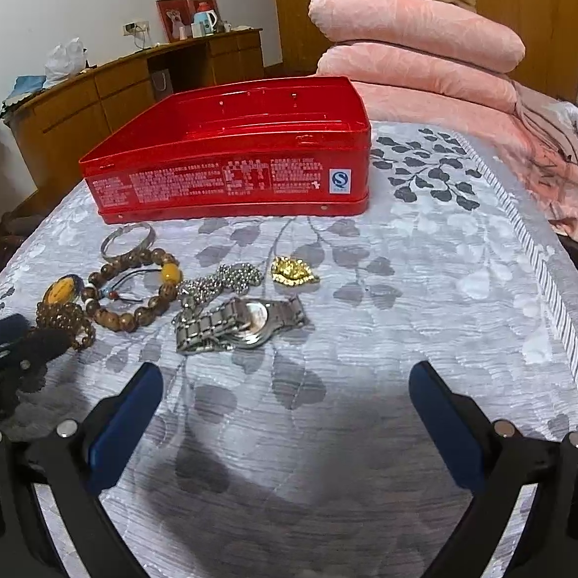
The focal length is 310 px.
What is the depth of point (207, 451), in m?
0.119
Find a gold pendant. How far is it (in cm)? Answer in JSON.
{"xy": [289, 271], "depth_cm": 18.4}
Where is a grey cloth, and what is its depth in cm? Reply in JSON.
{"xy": [286, 470], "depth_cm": 11.2}
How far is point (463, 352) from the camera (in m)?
0.138
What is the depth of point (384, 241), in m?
0.200
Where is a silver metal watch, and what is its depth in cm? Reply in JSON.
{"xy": [239, 322], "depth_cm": 15.1}
